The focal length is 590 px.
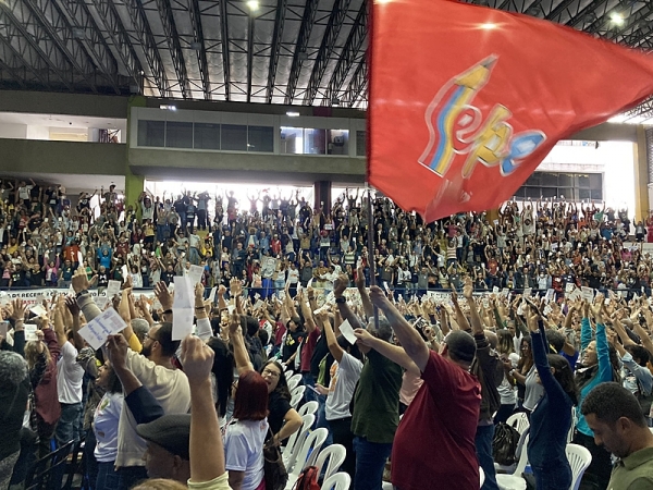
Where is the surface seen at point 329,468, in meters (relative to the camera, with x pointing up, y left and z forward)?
(-1.49, -0.02, 3.96)

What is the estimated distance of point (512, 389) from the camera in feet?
20.4

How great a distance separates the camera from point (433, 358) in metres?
2.94

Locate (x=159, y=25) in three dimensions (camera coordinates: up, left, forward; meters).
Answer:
(7.53, 5.74, 20.38)

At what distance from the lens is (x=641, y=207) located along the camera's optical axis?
31.1 m

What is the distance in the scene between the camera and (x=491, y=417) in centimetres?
459

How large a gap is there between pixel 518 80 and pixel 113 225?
19.3 m

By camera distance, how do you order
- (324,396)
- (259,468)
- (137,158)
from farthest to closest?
(137,158), (324,396), (259,468)

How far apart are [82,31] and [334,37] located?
8.06m

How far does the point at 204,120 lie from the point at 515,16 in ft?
78.8

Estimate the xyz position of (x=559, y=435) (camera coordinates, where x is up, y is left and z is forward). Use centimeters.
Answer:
(-126, -154, 392)

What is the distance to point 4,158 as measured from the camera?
82.4ft

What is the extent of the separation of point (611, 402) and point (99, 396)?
11.5ft

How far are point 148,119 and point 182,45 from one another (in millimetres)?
4919

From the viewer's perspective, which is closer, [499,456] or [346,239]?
[499,456]

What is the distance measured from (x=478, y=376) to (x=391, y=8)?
2715mm

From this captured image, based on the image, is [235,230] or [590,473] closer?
[590,473]

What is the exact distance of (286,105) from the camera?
27.3 m

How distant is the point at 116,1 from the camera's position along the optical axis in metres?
18.3

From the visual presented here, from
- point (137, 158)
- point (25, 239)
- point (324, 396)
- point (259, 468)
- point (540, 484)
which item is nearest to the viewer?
point (259, 468)

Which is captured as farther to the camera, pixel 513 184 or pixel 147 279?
pixel 147 279

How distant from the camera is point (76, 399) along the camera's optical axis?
5629 mm

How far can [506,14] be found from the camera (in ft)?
11.6
